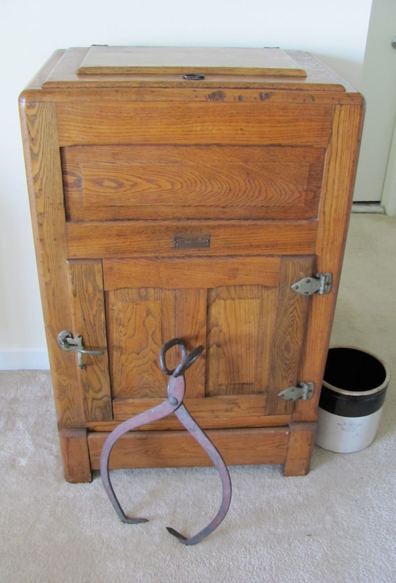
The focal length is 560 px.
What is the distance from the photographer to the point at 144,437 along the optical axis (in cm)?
135

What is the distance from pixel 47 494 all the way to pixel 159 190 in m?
0.81

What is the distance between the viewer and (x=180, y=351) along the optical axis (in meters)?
1.26

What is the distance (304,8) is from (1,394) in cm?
136

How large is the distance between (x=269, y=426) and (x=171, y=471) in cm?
29

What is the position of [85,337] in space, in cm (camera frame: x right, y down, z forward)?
(-25, 10, 123)

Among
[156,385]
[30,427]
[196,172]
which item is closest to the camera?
[196,172]

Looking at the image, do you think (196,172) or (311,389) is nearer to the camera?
(196,172)

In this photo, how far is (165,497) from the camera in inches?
54.5

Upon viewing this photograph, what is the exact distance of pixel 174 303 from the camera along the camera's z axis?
47.5 inches

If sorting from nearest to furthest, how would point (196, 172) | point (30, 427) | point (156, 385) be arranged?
1. point (196, 172)
2. point (156, 385)
3. point (30, 427)

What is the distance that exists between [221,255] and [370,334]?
3.57ft

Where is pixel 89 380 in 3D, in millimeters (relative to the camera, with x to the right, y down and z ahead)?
(-246, 201, 1270)

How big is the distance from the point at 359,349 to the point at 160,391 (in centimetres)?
62

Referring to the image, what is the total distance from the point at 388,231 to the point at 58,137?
2.19 meters

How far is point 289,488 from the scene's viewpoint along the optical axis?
1413mm

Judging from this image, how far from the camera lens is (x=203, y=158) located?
107 centimetres

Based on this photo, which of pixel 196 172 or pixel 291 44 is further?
pixel 291 44

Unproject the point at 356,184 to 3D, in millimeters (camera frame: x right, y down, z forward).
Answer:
(873, -587, 3082)

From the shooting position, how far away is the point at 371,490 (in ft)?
4.64

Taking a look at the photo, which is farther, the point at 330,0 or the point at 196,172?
the point at 330,0

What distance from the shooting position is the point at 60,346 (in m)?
1.24

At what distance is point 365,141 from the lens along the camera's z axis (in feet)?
9.78
